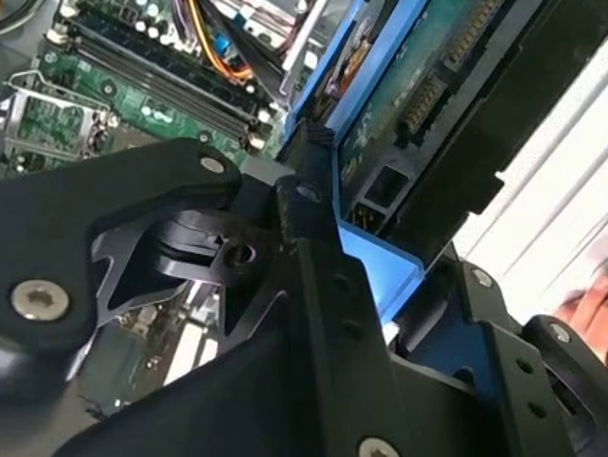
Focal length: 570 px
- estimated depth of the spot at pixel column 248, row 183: 0.119 metres
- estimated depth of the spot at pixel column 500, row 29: 0.109 metres
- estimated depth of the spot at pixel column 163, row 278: 0.111 metres
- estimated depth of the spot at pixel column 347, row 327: 0.086 metres
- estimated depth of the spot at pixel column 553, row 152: 0.430 metres
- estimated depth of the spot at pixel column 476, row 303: 0.119 metres
